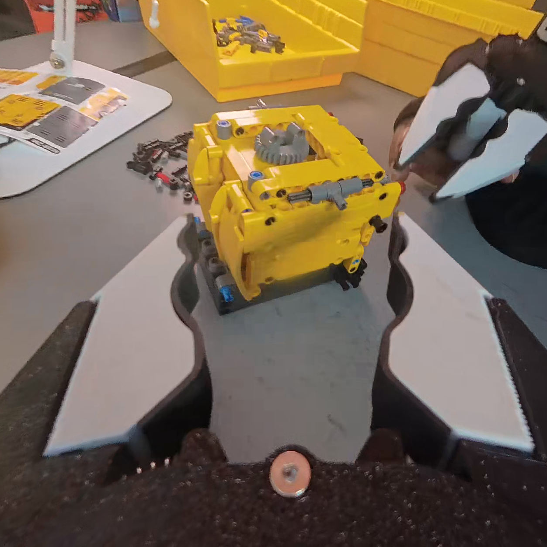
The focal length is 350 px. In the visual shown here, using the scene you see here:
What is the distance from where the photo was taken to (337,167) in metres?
0.171

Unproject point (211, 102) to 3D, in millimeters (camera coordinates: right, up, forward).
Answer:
(-71, 204, 411)

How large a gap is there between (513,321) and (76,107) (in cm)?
41.1

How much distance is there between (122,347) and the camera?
0.081 metres

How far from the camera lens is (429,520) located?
0.048m

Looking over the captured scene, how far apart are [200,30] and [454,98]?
28.3 centimetres

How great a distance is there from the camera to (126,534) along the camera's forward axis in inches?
1.96

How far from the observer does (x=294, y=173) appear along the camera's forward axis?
163 mm

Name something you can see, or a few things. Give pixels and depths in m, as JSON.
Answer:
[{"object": "yellow brick-built model", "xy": [289, 217], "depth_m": 0.161}, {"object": "instruction sheet", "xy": [30, 108], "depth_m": 0.340}]

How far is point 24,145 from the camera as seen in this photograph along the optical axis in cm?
31.9

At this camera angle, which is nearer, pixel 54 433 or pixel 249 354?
pixel 54 433

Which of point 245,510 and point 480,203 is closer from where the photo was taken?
point 245,510

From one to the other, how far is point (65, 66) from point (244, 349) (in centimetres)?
37.9

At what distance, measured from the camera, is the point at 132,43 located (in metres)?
0.494

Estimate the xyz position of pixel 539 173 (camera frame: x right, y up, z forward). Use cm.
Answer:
(27.7, 10.5, 33.7)

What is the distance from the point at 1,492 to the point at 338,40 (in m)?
0.539

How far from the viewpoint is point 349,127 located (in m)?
0.407
